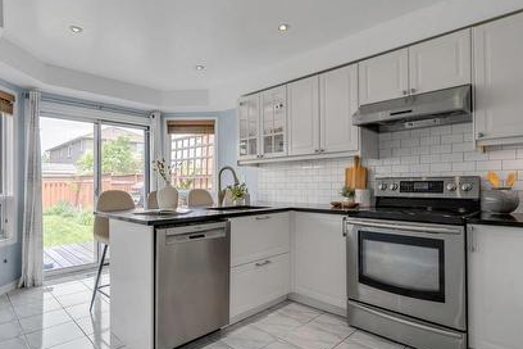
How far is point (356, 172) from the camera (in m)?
2.983
